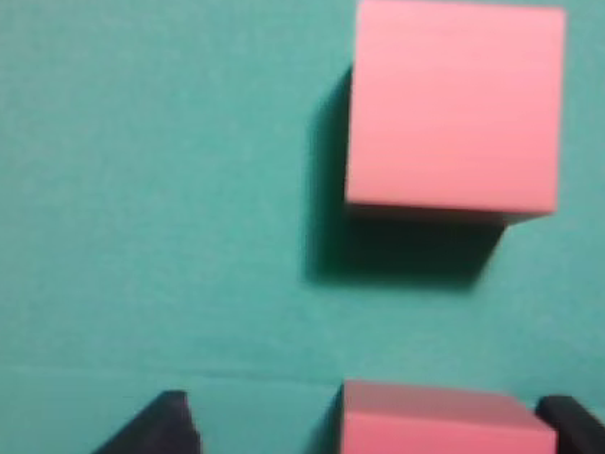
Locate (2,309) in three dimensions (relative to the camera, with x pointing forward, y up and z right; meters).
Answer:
(0.133, -0.015, -0.053)

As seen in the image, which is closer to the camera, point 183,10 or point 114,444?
point 114,444

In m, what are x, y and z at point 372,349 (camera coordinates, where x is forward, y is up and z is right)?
(0.129, -0.022, 0.013)

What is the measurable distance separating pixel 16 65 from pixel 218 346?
0.207ft

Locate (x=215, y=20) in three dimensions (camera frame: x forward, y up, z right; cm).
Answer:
(13.4, 3.8, -1.6)

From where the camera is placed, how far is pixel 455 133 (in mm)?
101

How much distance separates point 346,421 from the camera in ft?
0.324

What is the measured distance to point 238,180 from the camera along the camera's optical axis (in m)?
0.132

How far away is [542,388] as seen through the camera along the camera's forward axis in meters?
0.126

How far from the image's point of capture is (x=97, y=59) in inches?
5.30

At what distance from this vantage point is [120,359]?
131 mm

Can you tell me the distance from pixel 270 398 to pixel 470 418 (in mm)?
42

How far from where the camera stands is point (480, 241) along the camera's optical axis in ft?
0.421

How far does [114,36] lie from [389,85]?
2.33 inches

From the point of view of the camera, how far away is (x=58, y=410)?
13.1 cm

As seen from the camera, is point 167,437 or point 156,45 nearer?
point 167,437

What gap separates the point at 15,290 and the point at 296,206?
5.2 centimetres

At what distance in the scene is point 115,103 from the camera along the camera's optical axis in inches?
5.28

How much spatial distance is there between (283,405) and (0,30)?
86 millimetres

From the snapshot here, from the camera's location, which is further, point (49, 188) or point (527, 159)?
point (49, 188)

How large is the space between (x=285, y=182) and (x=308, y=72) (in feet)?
0.068
